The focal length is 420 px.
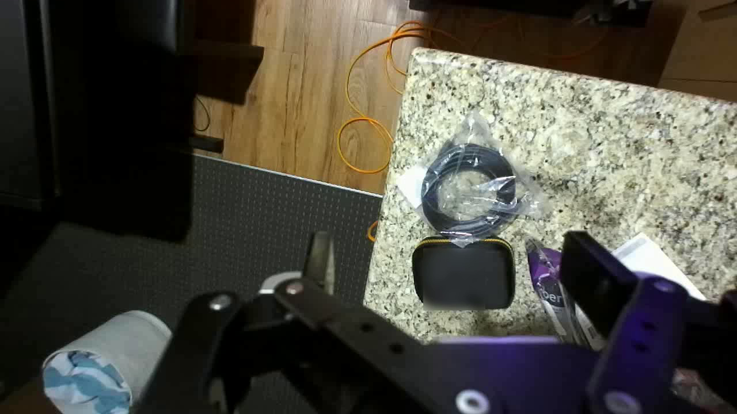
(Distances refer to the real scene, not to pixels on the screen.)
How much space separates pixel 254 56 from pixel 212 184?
0.533 m

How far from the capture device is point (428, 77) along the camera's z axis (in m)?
0.564

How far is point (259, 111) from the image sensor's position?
1.533m

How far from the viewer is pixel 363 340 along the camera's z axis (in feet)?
0.288

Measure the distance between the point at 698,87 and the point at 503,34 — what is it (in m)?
0.533

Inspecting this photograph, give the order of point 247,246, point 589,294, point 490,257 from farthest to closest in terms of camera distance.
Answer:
point 247,246, point 490,257, point 589,294

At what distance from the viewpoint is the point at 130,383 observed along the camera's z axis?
166.2 centimetres

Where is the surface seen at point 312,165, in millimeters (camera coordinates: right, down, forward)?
(-216, -156, 1560)

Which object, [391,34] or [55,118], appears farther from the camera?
[391,34]

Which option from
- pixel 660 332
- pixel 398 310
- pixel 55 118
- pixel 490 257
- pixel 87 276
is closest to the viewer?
pixel 660 332

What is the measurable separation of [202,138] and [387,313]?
1210mm

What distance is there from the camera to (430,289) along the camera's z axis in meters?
0.598

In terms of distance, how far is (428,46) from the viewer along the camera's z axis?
1348 mm

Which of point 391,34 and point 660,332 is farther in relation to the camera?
point 391,34

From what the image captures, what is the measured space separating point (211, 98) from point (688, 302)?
65.00 inches

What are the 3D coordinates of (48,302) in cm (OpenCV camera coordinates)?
(-155.5, 45.5, 203.6)

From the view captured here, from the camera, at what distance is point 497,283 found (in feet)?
1.880

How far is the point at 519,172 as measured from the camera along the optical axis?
0.570 m

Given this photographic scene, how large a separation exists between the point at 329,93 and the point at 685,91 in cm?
102.0

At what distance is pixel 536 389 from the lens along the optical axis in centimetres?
8.2

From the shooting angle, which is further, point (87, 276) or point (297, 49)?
point (87, 276)

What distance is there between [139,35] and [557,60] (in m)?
1.154

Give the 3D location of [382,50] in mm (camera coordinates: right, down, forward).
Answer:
(35, -515, 1379)
